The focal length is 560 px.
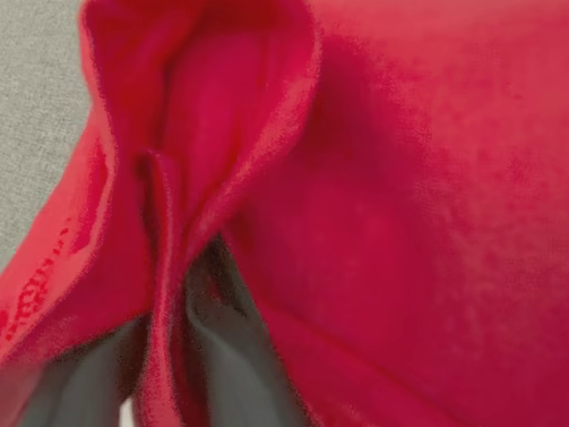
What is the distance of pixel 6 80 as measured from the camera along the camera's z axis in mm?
290

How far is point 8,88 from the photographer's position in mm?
286

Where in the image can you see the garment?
(493,179)

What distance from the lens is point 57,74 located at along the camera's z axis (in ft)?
0.86

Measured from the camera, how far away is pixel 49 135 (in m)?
0.24
